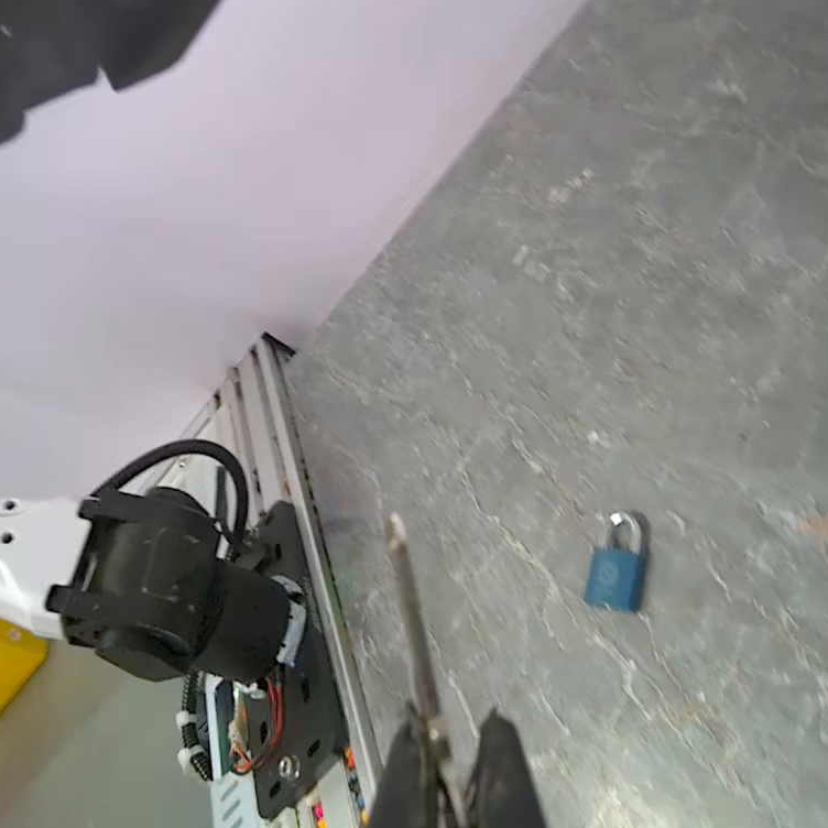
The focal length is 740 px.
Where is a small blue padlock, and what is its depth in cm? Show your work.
Position in the image: (616, 563)
Edge pixels: (610, 608), (627, 512)
Span in the image = √((627 − 610)² + (608 − 512)²) = 97 px
True span ≈ 4.5 cm
Depth = focal length × true span / span in the image = 740 × 4.5 / 97 = 34.3 cm
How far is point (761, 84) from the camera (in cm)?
43.5
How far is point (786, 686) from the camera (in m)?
0.280
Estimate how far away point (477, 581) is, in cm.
40.8
